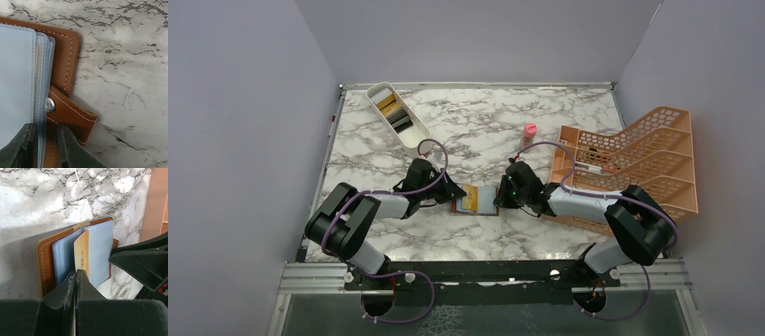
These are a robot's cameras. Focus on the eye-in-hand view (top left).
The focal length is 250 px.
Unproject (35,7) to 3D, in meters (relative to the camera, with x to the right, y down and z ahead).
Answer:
(-0.027, -0.043, 0.139)

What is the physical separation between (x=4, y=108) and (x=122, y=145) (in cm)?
7.4

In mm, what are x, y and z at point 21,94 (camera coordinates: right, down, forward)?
(-37, 6, 143)

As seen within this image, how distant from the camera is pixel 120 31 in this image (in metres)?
0.13

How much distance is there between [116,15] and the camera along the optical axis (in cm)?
12.7

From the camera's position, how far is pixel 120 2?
125 millimetres

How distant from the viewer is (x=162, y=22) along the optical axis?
12.1cm

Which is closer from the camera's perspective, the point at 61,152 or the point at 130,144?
the point at 61,152

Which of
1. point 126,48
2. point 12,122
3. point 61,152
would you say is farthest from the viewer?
point 12,122

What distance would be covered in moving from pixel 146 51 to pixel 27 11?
0.07 meters

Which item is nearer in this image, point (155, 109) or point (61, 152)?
point (61, 152)

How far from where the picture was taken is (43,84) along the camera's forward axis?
0.14 metres

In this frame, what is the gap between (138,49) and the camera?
127 millimetres

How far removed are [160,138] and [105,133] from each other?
0.03 meters

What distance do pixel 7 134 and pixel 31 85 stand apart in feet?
0.13

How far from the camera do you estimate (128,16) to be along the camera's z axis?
0.410ft

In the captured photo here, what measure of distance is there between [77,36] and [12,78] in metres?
0.04

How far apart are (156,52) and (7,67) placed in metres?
0.08

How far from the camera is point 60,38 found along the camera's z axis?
0.14m

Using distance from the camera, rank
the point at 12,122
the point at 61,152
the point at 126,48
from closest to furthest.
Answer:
the point at 61,152 < the point at 126,48 < the point at 12,122

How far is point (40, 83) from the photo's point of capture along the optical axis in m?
0.14

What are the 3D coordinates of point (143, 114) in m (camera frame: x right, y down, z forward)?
(0.031, 0.016, 0.134)

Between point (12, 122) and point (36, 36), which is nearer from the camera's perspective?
point (36, 36)
